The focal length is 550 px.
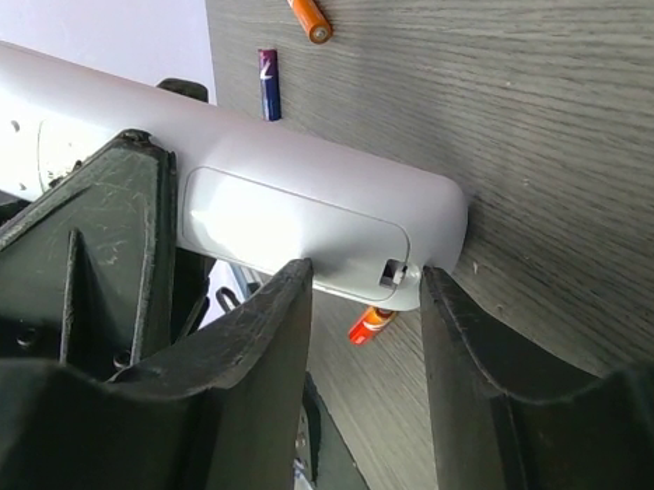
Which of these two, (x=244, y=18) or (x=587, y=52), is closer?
(x=587, y=52)

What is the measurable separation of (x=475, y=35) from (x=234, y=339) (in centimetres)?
9.5

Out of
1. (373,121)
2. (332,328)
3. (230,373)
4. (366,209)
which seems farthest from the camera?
(332,328)

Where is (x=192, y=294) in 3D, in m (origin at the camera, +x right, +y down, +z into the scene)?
(-0.047, 0.017, 0.199)

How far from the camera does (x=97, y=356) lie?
171 mm

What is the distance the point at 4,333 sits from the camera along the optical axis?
174 millimetres

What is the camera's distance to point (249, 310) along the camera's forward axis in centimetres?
10.8

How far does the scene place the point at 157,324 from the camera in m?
0.158

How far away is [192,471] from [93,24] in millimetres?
630

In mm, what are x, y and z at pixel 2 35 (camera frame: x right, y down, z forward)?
(-329, -213, 568)

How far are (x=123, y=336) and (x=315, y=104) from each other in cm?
14.9

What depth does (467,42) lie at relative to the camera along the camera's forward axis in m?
0.137

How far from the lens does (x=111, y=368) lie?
172 mm

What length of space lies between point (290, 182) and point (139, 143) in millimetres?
37

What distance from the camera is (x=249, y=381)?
80 millimetres

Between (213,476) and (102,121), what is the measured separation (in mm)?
105

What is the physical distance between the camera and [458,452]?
8.5 centimetres

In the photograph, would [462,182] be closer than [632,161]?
No

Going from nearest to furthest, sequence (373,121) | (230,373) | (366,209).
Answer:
(230,373) < (366,209) < (373,121)

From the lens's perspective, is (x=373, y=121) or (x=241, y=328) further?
(x=373, y=121)

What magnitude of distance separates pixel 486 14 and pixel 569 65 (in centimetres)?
3.1

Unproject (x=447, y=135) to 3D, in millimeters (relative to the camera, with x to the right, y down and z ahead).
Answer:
(35, -32, 155)

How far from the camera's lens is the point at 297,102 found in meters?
0.298
